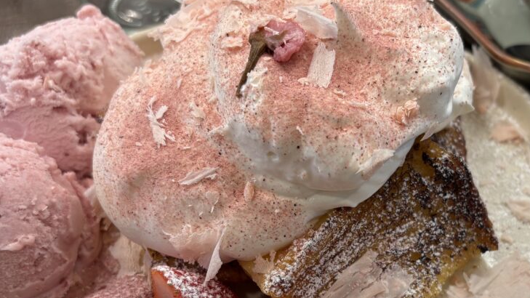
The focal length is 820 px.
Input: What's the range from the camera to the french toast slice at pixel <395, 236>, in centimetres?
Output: 26.5 cm.
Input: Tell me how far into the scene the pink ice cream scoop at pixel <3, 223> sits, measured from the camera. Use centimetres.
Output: It's about 25.2 cm away.
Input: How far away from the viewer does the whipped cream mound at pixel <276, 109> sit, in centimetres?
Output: Somewhere near 23.2 cm.
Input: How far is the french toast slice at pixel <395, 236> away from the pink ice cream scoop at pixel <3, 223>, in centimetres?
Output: About 12.3 cm.
